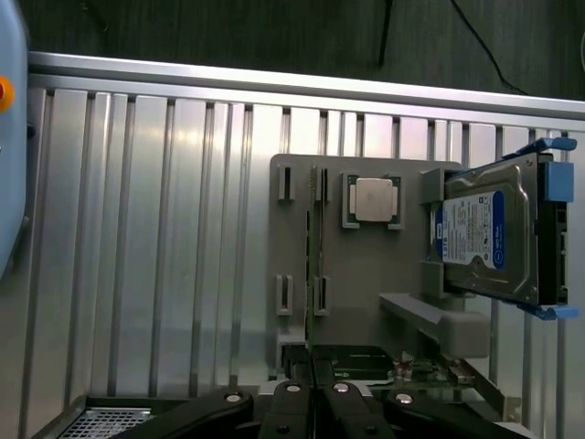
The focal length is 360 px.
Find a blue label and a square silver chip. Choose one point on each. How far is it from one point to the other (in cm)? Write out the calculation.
Blue label: pixel (498, 249), depth ≈ 26.5 cm
Square silver chip: pixel (375, 194), depth ≈ 36.1 cm
Difference in the image plane ≈ 8.5 cm
Depth difference = 36.1 − 26.5 = 9.6 cm
Straight-line distance = √(difference in the image plane² + depth difference²) = √(8.5² + 9.6²) = 12.8 cm
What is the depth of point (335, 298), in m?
0.36
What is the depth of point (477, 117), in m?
0.40
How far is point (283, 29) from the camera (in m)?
1.25
